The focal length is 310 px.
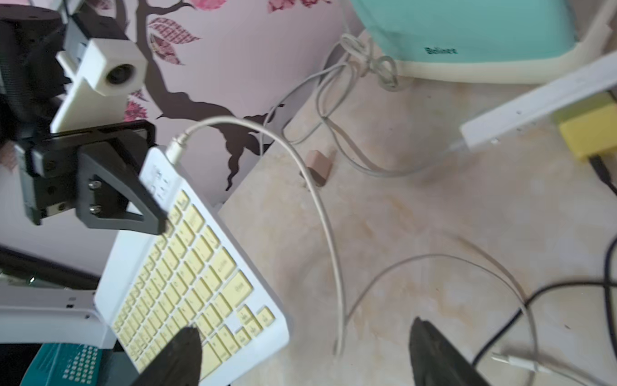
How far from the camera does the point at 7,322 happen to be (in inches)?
15.01

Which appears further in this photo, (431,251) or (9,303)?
(9,303)

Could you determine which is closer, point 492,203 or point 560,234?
point 560,234

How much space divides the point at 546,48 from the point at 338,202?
297 millimetres

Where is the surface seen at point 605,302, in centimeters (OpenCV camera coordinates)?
(22.2, 7.5, 24.1)

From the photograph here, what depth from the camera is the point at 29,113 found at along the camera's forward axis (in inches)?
9.86

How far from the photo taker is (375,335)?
350mm

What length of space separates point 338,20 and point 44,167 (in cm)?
63.4

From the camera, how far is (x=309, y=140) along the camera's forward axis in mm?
601

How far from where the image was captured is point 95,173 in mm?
221

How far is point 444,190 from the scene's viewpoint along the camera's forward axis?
364mm

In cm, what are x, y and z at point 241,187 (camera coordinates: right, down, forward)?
(-15.9, -1.5, 71.2)

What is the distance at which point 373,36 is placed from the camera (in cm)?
44.1

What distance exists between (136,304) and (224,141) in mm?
497

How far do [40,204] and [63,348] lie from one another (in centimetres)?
72.9

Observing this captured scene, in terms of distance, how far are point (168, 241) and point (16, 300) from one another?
0.336 m

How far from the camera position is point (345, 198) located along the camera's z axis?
18.36 inches

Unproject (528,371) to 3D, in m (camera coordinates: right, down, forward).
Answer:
(0.173, 0.129, 0.256)

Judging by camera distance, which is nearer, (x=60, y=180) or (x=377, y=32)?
(x=60, y=180)

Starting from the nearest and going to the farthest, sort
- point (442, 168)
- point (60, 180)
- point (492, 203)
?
point (60, 180), point (492, 203), point (442, 168)

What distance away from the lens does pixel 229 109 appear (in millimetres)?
691

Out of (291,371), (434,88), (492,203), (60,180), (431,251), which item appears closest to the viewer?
(60,180)

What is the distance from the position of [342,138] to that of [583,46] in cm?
32.3
